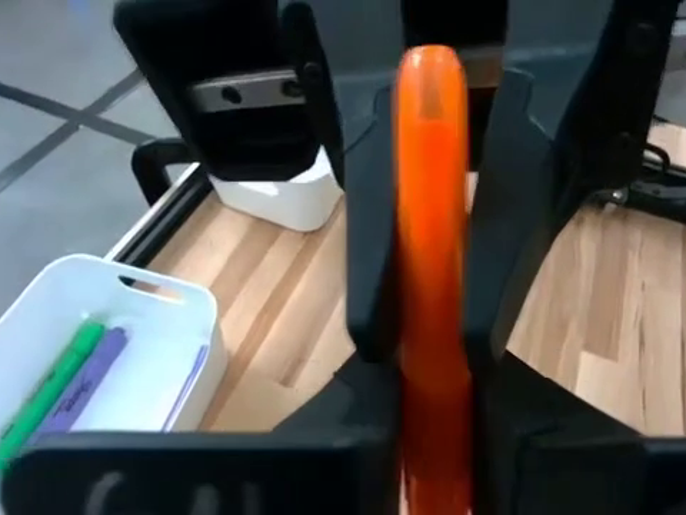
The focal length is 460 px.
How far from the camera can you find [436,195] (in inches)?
2.66

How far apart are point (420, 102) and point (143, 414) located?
1.254ft

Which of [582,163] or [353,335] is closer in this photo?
[353,335]

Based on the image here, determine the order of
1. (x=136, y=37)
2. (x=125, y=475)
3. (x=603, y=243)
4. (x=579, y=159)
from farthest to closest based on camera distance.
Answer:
1. (x=603, y=243)
2. (x=136, y=37)
3. (x=579, y=159)
4. (x=125, y=475)

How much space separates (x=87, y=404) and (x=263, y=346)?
13.9 centimetres

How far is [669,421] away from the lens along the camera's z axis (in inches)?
14.05

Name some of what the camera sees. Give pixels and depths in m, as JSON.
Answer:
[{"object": "white tray", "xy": [87, 286], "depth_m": 0.390}, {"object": "green marker", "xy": [46, 394], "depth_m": 0.368}, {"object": "purple marker", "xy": [85, 386], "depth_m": 0.378}]

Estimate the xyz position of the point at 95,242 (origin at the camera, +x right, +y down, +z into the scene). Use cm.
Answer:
(-79.7, -4.8, 158.1)

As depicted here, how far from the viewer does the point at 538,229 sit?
7.3 centimetres

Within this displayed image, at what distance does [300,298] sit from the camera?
1.446 ft

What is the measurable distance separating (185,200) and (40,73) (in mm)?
2188

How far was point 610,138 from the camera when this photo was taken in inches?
4.03

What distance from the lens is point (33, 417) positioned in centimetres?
35.8

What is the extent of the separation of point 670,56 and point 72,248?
174.4cm

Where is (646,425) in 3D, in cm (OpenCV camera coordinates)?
(25.2, 14.0, 35.6)

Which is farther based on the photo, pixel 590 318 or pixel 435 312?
pixel 590 318

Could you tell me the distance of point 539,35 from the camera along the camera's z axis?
0.083m

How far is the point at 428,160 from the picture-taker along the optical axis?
67 mm
